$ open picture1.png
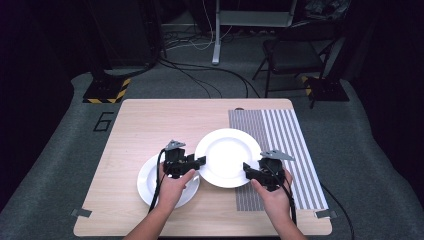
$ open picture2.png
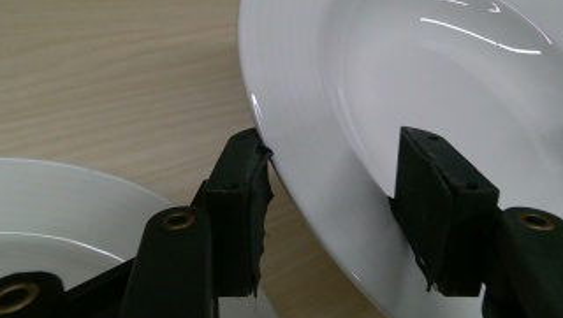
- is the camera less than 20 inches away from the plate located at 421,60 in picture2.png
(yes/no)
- Yes.
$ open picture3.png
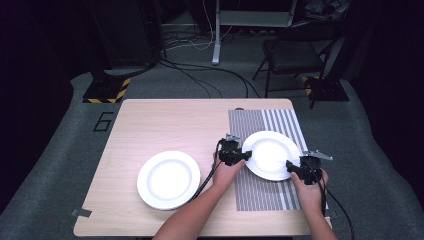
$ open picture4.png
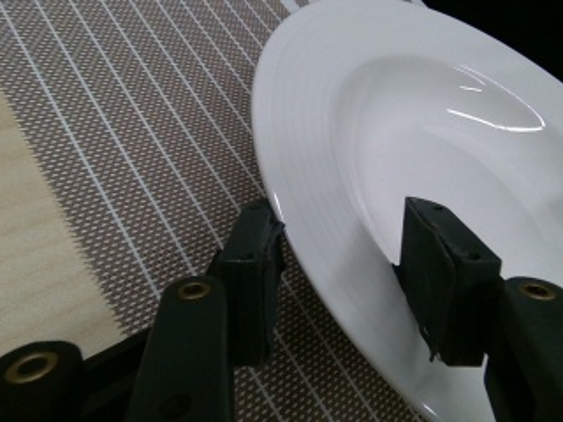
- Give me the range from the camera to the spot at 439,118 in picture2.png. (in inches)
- 6 inches.
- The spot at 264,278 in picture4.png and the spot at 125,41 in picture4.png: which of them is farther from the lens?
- The spot at 125,41 in picture4.png.
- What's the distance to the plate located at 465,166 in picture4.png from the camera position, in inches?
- 7 inches.
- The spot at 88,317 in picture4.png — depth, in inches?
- 4 inches.
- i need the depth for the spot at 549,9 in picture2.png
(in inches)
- 7 inches.
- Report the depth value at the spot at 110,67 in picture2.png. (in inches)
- 9 inches.
